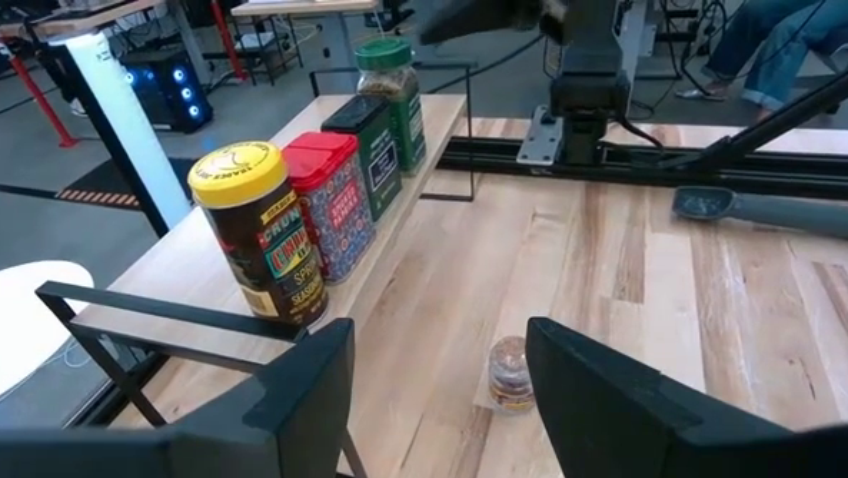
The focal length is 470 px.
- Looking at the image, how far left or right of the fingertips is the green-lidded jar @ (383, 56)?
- left: 0.027 meters
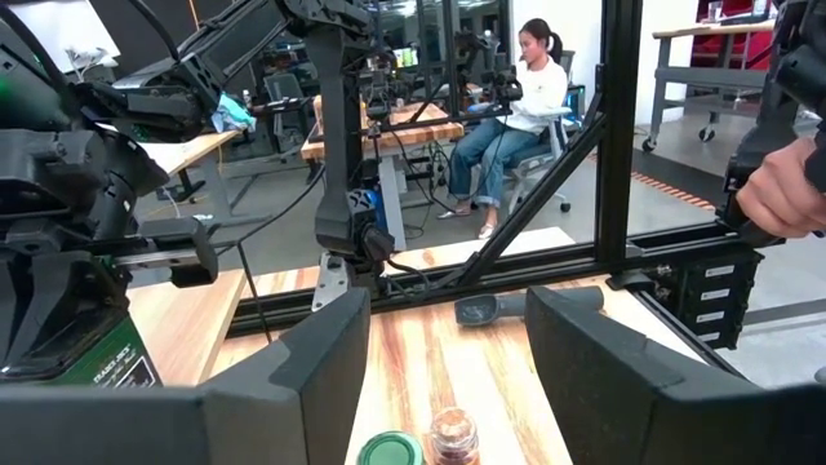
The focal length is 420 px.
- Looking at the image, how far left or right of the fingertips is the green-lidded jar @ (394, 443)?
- left: 0.025 meters
